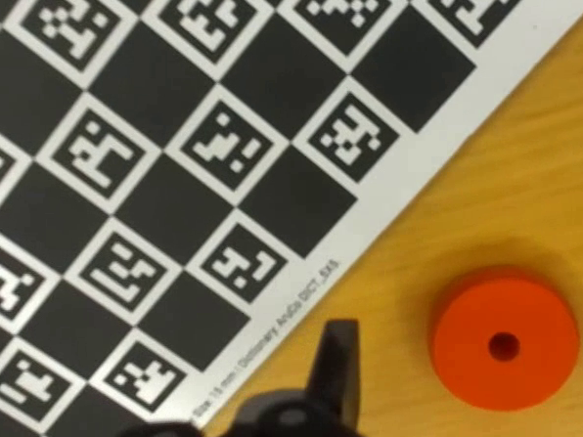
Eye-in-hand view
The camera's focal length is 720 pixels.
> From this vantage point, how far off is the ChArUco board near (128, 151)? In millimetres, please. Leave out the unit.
169
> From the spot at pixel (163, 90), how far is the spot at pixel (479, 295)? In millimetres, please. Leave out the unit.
85
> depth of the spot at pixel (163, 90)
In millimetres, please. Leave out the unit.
164
